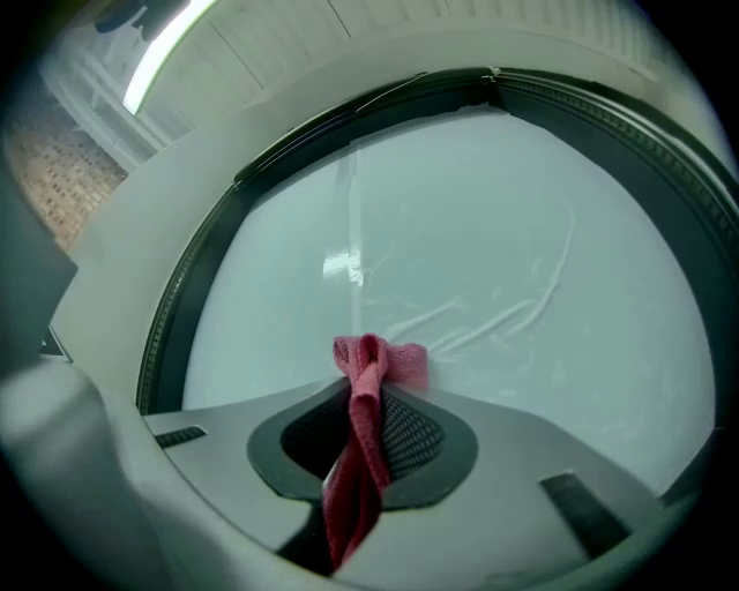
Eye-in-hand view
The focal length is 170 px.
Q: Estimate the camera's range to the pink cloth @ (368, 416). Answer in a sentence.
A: The distance between the lens and the pink cloth @ (368, 416) is 0.088 m.
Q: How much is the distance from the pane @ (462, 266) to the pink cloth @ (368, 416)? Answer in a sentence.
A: Measured in 3D, the distance from the pane @ (462, 266) to the pink cloth @ (368, 416) is 0.134 m.
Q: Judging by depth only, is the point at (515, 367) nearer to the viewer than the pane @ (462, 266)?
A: Yes
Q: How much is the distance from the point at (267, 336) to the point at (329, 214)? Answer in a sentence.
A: Going straight from the point at (267, 336) to the point at (329, 214) covers 0.197 m.
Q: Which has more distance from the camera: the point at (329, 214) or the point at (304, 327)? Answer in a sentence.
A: Between the point at (329, 214) and the point at (304, 327), the one that lies farther from the camera is the point at (329, 214).
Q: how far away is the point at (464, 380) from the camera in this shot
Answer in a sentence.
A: From where the picture was taken, the point at (464, 380) is about 0.103 m away.
